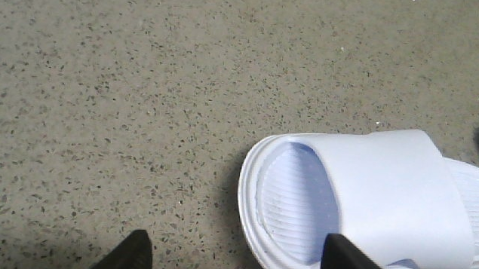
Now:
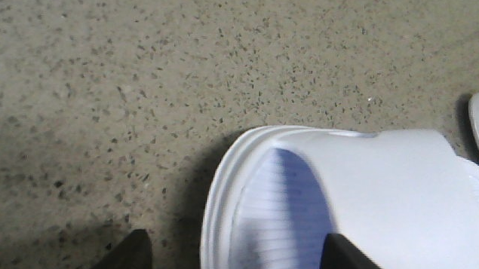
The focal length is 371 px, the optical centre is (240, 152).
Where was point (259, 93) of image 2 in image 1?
[282, 116]
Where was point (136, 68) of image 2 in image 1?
[195, 100]
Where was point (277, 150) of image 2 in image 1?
[291, 143]
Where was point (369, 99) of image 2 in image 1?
[376, 122]
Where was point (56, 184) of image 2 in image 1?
[149, 163]
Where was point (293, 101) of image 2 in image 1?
[309, 122]
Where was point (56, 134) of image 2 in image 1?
[148, 135]
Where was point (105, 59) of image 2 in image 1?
[176, 94]
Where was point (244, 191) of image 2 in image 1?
[267, 164]
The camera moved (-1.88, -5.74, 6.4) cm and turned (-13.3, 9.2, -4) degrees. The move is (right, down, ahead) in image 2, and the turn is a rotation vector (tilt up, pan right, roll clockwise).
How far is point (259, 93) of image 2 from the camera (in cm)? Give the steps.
In image 1: (282, 116)
Lens distortion: small
Corrected for the turn = (282, 116) rotated by (13.3, -9.2, 4) degrees = (228, 27)
Parallax in y = 27 − 93 = -66 px
Pixels from centre = 27 − 152 = -125 px
Depth = (focal length × move down − pixels from centre × move ahead) ÷ parallax = (371 × (-5.74) − (-125) × 6.4) ÷ (-66) = (-2129.54 − (-800)) ÷ (-66) = -1329.54 ÷ (-66) = 20.1 cm
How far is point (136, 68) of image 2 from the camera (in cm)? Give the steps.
In image 1: (195, 100)
Lens distortion: small
Corrected for the turn = (195, 100) rotated by (13.3, -9.2, 4) degrees = (135, -2)
Parallax in y = -2 − 68 = -70 px
Pixels from centre = -2 − 152 = -154 px
Depth = (focal length × move down − pixels from centre × move ahead) ÷ parallax = (371 × (-5.74) − (-154) × 6.4) ÷ (-70) = (-2129.54 − (-985.6)) ÷ (-70) = -1143.94 ÷ (-70) = 16.3 cm
